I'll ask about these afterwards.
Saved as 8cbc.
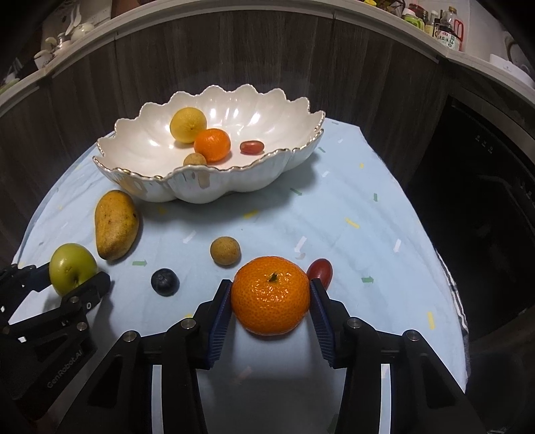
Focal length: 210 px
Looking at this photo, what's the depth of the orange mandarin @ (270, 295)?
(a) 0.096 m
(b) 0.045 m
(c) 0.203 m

(a) 0.096 m

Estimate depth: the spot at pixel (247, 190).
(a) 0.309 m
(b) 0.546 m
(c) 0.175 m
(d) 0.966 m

(c) 0.175 m

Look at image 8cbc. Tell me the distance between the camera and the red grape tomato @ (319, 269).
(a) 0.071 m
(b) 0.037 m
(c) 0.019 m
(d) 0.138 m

(d) 0.138 m

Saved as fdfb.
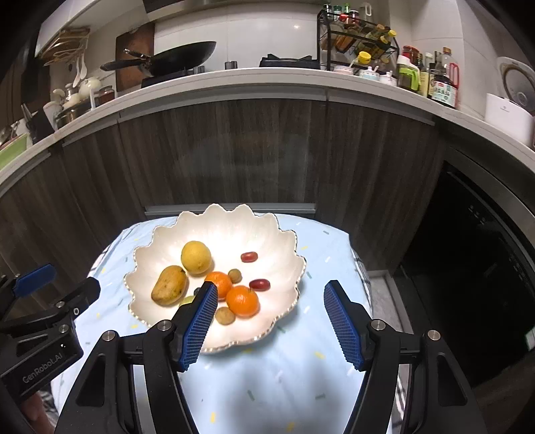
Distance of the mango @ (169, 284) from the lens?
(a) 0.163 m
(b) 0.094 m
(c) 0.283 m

(c) 0.283 m

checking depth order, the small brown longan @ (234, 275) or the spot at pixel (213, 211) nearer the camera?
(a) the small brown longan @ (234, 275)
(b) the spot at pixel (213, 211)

(a) the small brown longan @ (234, 275)

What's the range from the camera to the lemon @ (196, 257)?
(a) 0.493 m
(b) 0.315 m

(b) 0.315 m

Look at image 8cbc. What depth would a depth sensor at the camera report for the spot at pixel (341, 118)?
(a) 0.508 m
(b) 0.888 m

(a) 0.508 m

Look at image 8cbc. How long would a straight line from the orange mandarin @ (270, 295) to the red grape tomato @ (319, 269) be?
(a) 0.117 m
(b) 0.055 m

(b) 0.055 m

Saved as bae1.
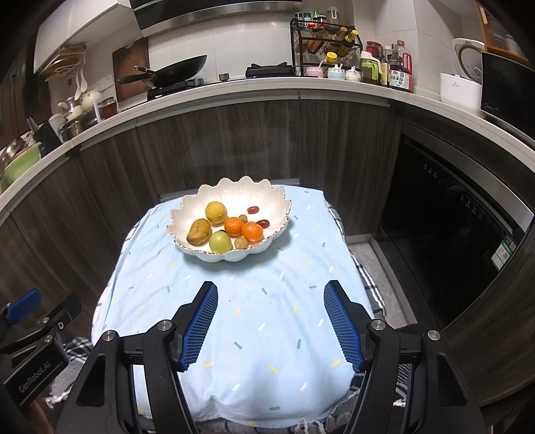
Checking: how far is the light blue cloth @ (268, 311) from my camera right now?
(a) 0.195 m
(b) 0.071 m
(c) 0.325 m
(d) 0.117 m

(c) 0.325 m

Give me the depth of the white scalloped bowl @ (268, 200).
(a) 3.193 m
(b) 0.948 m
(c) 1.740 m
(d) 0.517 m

(d) 0.517 m

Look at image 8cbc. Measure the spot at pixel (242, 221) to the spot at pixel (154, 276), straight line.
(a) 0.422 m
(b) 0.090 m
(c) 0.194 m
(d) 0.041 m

(b) 0.090 m

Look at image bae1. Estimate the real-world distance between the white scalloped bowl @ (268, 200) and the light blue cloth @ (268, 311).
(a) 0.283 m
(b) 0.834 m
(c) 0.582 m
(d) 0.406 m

(a) 0.283 m

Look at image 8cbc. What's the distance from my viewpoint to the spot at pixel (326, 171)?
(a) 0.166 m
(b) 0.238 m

(b) 0.238 m

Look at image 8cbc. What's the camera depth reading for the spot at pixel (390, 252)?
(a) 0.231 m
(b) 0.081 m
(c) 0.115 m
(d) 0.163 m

(d) 0.163 m

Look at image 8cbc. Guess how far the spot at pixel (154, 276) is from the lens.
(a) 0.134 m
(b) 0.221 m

(a) 0.134 m

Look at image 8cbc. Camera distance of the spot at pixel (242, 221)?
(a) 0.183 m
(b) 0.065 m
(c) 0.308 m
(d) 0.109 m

(a) 0.183 m

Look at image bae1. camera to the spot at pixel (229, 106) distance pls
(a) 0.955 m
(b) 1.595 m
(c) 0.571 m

(c) 0.571 m

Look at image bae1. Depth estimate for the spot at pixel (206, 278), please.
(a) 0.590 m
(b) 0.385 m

(b) 0.385 m

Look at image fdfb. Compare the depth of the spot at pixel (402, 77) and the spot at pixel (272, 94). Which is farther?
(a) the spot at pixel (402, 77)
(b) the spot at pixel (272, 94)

(a) the spot at pixel (402, 77)

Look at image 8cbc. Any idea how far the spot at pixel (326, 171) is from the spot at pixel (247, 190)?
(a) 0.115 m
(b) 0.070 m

(a) 0.115 m

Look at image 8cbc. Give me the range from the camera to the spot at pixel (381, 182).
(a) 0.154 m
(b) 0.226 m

(b) 0.226 m

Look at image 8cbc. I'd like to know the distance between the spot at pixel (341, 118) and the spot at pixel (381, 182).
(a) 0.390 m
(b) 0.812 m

(a) 0.390 m

